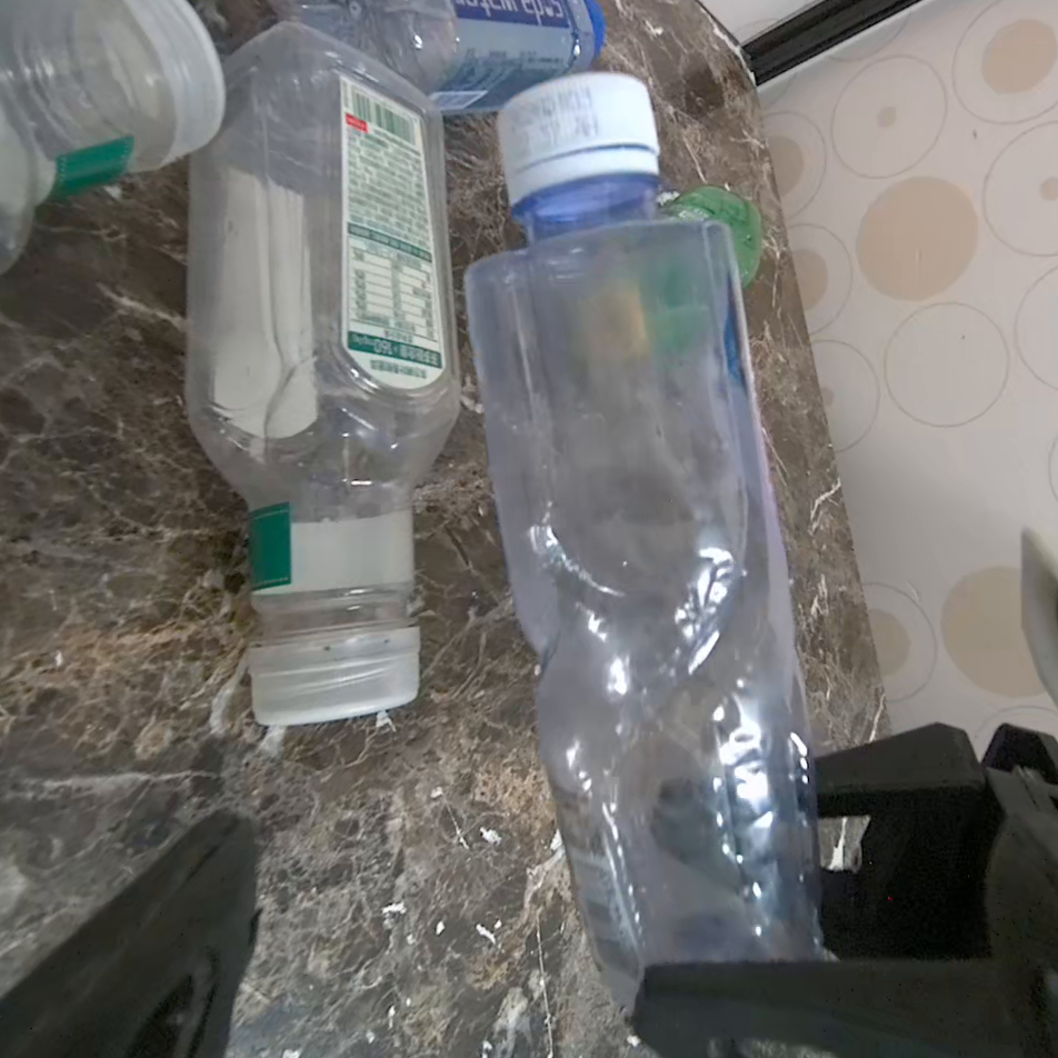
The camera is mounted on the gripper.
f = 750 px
Could you tell me how long the white cap near 579,126 is in the real world? Tell me briefly. I'd guess 2.8 cm.
how far away is the white cap near 579,126 from the camera in this shot
Tell me briefly. Maybe 13.0 cm.
